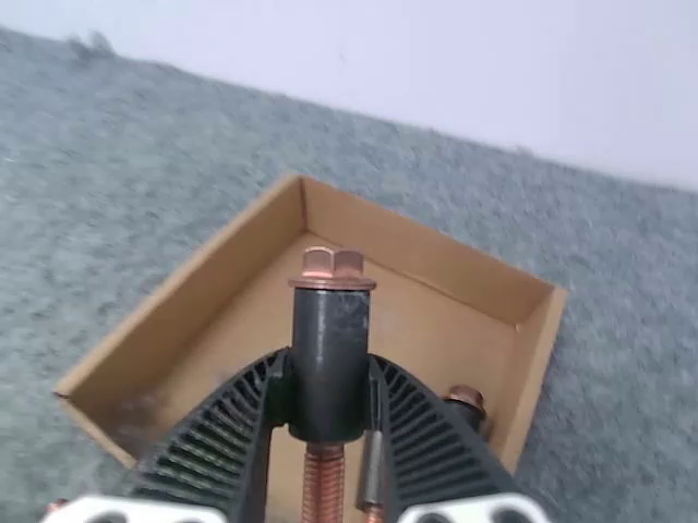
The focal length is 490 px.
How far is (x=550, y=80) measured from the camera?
31.8 cm

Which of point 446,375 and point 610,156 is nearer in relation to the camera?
point 446,375

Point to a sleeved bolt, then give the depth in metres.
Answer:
(332,349), 0.112 metres

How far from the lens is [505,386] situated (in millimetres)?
226

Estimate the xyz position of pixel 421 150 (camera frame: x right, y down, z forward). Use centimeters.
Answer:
(4.4, -8.0, 35.1)

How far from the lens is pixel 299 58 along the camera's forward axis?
1.197ft

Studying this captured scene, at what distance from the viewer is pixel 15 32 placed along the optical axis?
434mm

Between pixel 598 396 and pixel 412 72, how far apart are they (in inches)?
9.35

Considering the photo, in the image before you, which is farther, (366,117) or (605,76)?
(366,117)

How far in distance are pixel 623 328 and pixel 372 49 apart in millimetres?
239

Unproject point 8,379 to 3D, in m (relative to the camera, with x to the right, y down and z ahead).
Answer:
(-0.160, 0.053, 0.223)

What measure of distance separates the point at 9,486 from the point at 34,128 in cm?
25.5

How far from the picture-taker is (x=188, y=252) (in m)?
0.279

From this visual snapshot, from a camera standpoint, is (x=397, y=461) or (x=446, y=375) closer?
(x=397, y=461)

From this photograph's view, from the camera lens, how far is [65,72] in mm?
394

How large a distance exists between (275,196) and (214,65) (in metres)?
0.201

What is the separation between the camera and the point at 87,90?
0.378 metres

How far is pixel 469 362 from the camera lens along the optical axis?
0.241m
